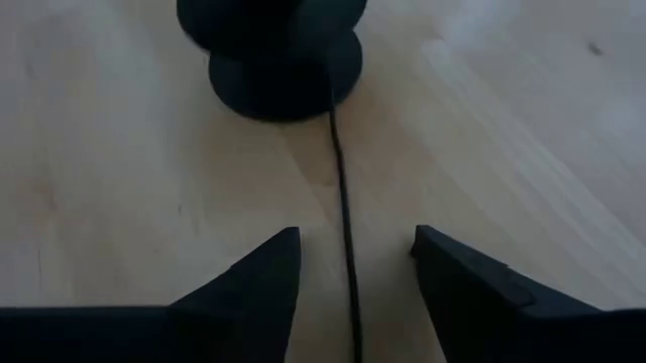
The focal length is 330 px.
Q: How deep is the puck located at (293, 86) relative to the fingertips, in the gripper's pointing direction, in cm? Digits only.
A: 4.0
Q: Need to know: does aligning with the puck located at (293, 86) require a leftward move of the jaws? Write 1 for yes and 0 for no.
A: 1
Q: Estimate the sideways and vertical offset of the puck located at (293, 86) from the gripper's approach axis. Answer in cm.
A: left by 2.4 / up by 4.6
